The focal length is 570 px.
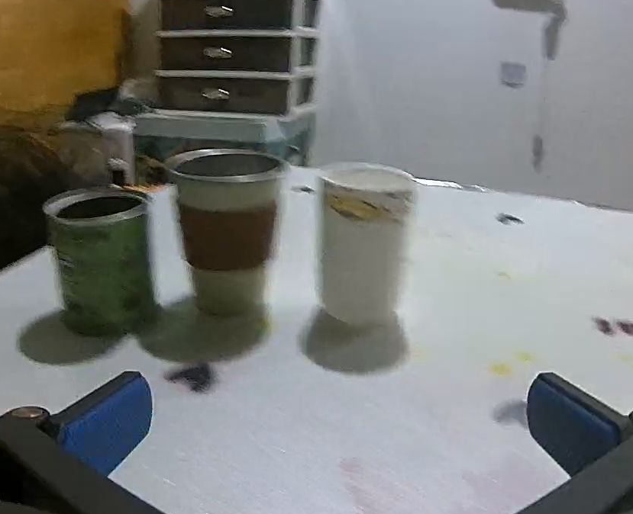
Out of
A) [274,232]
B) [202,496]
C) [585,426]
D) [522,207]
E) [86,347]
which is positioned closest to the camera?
[585,426]

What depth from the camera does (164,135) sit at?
3.741ft

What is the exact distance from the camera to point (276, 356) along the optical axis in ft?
1.13

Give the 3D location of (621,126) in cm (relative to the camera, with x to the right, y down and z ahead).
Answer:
(67.7, -29.0, 111.5)

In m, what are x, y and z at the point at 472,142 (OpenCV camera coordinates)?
(0.353, -0.259, 1.242)

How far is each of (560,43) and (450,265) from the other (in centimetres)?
88.2

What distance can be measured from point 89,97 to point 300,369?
3.788 feet

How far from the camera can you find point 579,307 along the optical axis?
0.41 meters

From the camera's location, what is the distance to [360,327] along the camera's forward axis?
0.38 m

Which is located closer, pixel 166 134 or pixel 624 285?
pixel 624 285

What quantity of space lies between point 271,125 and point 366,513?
3.136 ft

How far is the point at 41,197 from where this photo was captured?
0.88 m

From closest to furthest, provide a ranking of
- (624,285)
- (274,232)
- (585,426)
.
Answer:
(585,426)
(274,232)
(624,285)

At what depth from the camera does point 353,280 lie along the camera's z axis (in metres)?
0.36

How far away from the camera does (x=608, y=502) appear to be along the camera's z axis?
0.07 meters

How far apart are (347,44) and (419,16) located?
0.18 meters

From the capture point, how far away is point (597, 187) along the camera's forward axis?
1179 millimetres

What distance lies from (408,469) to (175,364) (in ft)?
0.50

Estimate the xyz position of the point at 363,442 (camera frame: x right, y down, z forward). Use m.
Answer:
(0.023, 0.093, 0.273)

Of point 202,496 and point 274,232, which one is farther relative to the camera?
point 274,232

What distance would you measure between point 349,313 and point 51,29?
1105 mm

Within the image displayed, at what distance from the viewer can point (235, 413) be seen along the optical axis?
0.29m
